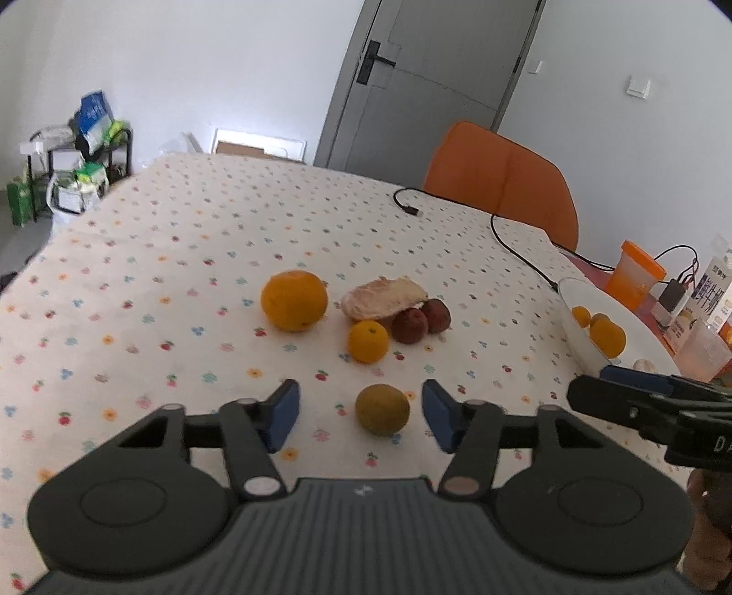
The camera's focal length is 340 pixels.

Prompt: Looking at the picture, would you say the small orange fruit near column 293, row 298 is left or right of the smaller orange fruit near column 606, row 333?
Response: left

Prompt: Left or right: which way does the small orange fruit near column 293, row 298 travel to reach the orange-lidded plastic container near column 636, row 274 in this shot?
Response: right

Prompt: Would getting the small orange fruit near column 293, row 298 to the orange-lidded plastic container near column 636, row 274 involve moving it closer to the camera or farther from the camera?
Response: farther

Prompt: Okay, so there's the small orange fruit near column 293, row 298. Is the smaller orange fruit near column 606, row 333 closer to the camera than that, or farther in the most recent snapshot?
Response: farther

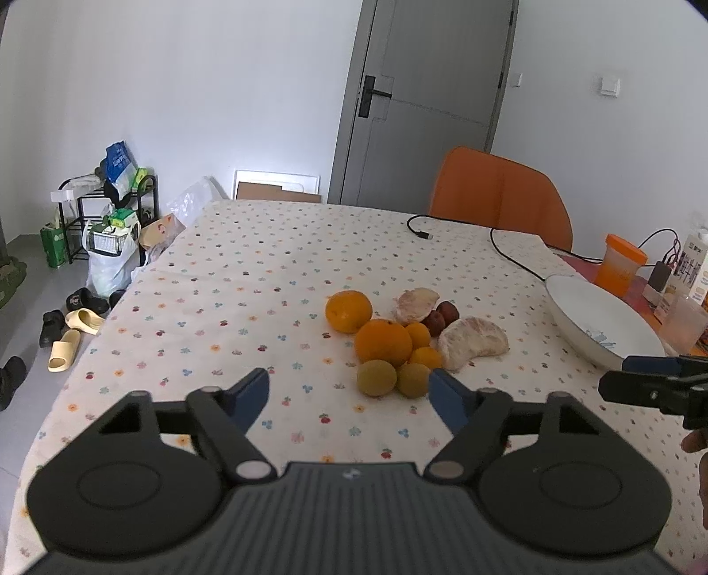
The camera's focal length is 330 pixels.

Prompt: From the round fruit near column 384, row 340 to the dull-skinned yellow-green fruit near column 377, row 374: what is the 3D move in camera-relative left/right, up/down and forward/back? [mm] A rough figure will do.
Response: left: 7, then down: 21, then back: 17

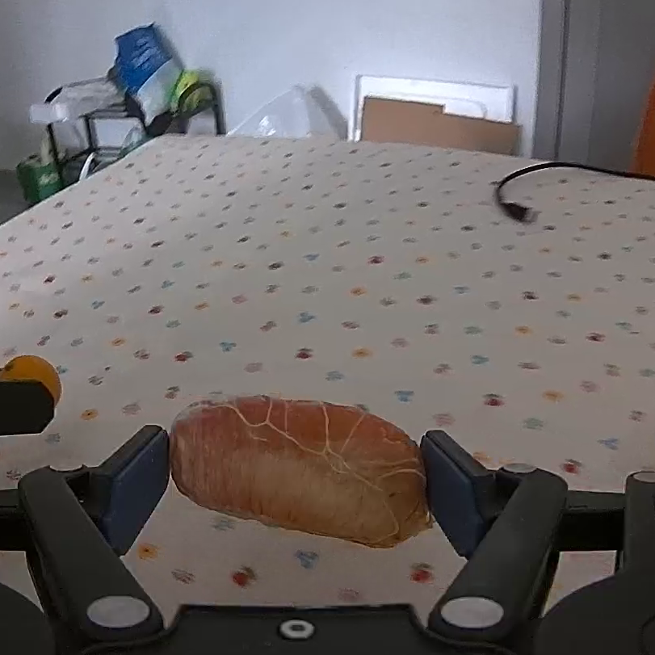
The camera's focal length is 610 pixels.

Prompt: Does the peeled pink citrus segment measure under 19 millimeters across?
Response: no

